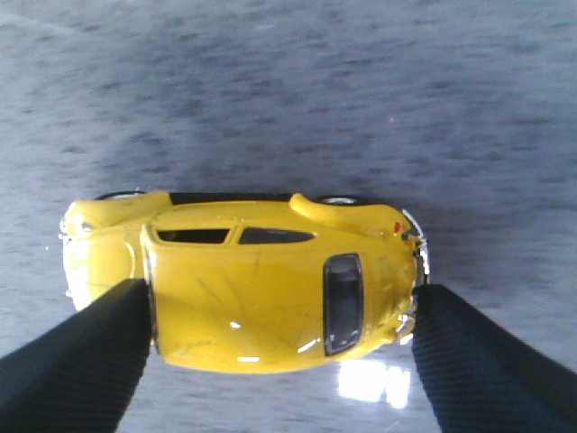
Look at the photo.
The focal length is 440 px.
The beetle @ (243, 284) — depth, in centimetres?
10.2 cm.
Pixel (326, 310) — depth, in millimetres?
103 mm.
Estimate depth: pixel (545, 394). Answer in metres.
0.068 m.
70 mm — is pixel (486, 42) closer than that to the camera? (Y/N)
N.
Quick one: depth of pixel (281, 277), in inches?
4.0 in.
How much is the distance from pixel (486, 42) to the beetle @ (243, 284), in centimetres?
8.9 cm.
